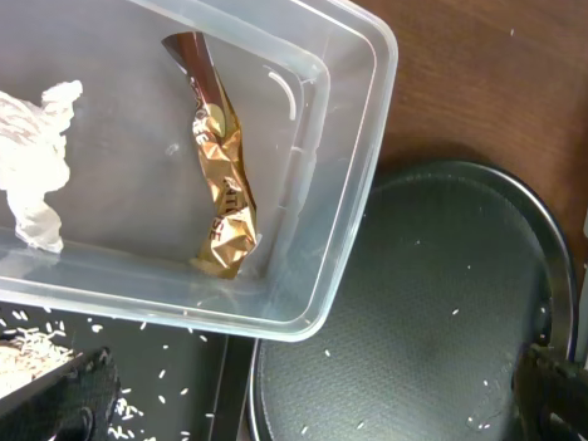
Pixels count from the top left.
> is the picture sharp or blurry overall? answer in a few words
mostly sharp
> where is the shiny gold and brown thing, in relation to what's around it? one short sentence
it's inside the clear plastic container.
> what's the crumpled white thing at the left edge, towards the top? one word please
tissue
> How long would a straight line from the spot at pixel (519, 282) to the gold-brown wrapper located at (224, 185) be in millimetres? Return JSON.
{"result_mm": 325}
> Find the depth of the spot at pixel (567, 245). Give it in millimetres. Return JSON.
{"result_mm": 404}
